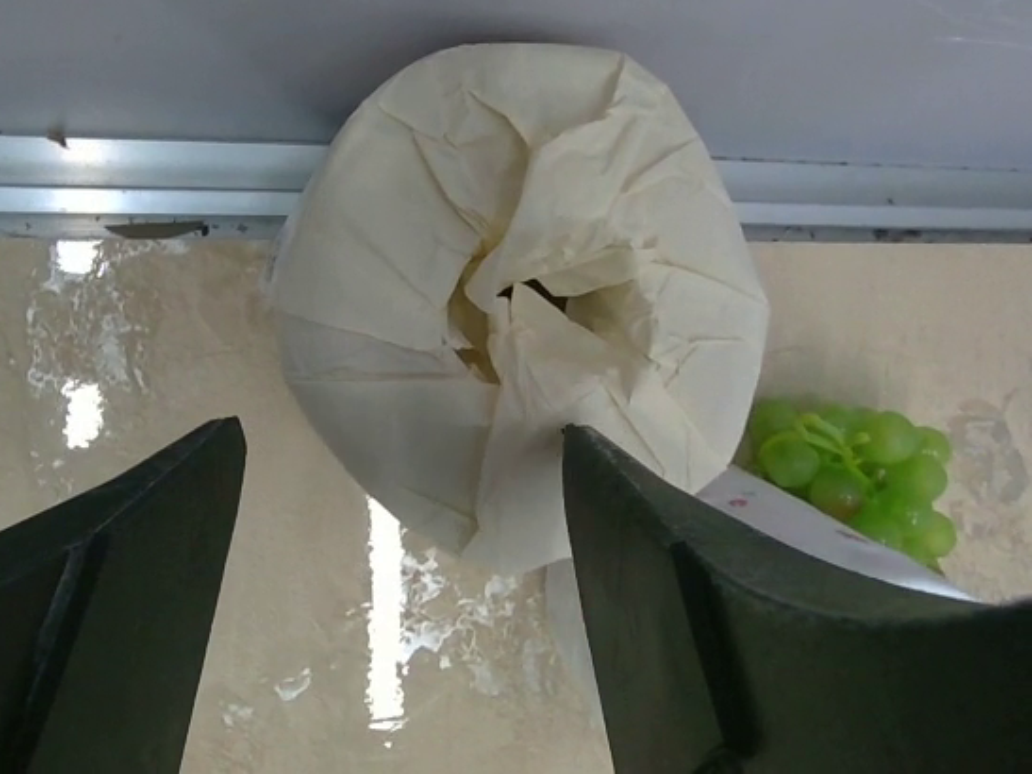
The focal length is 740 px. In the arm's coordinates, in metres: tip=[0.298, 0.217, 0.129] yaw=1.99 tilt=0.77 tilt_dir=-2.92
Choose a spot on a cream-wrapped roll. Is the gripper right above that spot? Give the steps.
Cream-wrapped roll: at (500, 168)
Going straight down, the gripper lands at: (395, 441)
Offset right in the image ≈ 0.023 m
Offset up in the image ≈ 0.057 m
Image right, in the arm's axes = (cos(yaw), sin(yaw)) = (cos(1.99), sin(1.99)) = (-0.407, 0.913)
Image up, in the arm's axes = (-sin(yaw), cos(yaw)) = (-0.913, -0.407)
Move = offset right × image right + offset up × image up = 0.023 × (-0.407, 0.913) + 0.057 × (-0.913, -0.407) = (-0.061, -0.002) m
New position = tip + move = (0.298, 0.217) + (-0.061, -0.002) = (0.237, 0.215) m
Distance to move = √((-0.061)² + (-0.002)²) = 0.061 m
Lined up (within 0.02 m)? 0.061 ≥ 0.02, so no
